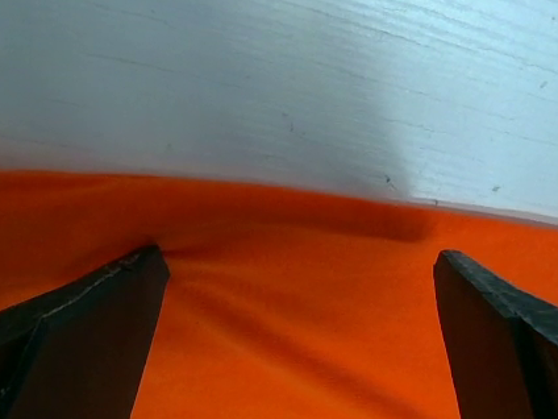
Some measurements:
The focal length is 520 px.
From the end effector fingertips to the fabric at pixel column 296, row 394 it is 6.7 cm.
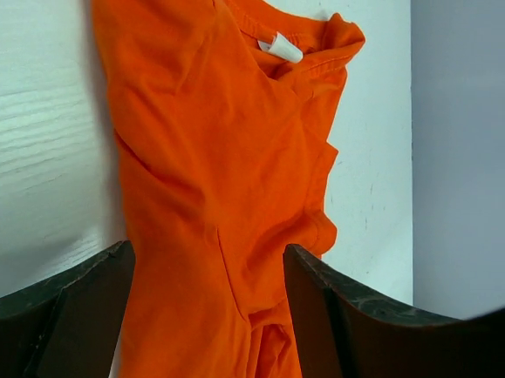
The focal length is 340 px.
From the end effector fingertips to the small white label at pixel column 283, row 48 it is 16.9 cm.
